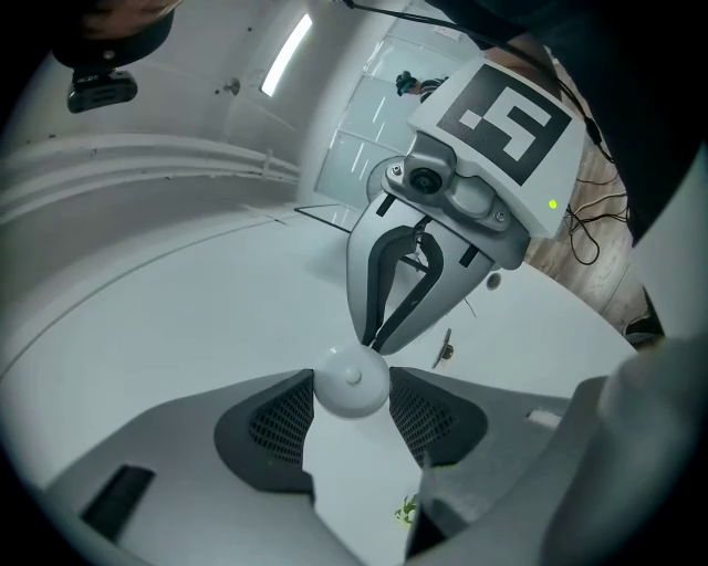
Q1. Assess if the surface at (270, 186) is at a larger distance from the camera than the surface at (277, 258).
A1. yes

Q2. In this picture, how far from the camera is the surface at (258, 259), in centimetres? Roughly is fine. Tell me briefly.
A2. 92 centimeters.

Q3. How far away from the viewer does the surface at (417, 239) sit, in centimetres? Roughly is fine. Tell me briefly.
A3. Depth: 13 centimeters.

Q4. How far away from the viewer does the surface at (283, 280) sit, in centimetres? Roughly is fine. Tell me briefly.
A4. It's 86 centimeters away.

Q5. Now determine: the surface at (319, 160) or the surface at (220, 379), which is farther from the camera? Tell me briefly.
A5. The surface at (319, 160), it's more distant.

